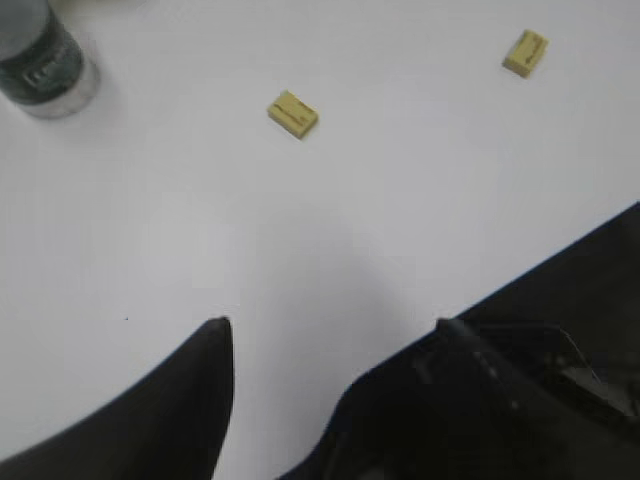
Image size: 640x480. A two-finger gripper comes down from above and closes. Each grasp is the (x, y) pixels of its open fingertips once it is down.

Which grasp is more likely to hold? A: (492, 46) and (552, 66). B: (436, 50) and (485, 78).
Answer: A

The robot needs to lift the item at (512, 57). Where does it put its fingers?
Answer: [[499, 41], [547, 70]]

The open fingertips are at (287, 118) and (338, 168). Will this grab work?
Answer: No

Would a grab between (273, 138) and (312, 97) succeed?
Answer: Yes

